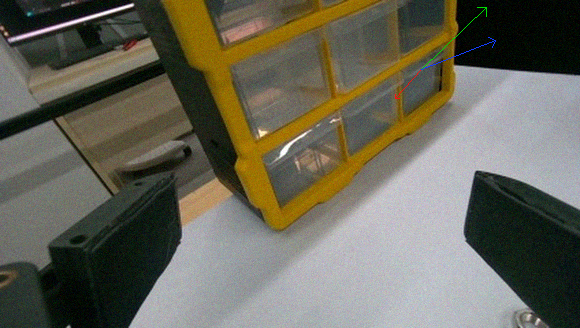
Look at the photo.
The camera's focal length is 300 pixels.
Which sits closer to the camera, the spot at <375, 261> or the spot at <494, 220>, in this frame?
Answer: the spot at <494, 220>
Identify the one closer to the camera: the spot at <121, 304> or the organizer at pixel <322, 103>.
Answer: the spot at <121, 304>
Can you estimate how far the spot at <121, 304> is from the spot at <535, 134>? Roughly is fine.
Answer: 50 centimeters
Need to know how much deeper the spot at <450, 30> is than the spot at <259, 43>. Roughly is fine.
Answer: 18 centimeters
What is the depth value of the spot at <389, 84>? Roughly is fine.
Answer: 39 centimeters
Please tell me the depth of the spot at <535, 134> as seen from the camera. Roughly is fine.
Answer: 39 centimeters
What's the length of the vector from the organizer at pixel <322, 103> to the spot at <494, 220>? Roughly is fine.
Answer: 28 centimeters
